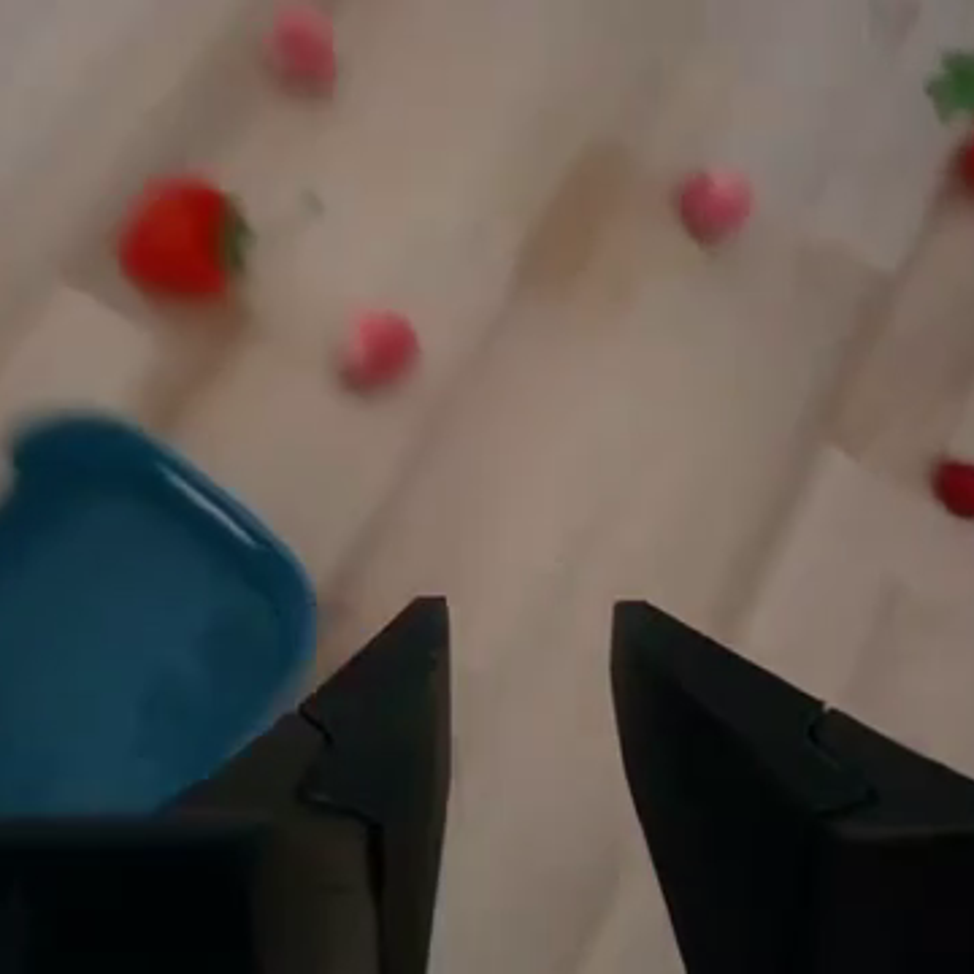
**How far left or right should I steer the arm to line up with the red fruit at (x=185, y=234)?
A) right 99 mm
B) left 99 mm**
B

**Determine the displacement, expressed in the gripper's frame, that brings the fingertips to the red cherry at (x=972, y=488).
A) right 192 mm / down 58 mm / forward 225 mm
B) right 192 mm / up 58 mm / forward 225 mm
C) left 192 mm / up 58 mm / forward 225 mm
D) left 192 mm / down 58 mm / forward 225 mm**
A

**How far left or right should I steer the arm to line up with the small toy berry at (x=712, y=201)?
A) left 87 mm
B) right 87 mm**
B

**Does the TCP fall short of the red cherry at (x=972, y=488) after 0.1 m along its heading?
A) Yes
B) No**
A

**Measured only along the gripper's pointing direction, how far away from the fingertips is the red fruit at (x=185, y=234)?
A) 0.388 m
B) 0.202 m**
B

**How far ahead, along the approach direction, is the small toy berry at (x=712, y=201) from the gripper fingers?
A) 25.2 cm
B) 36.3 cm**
A

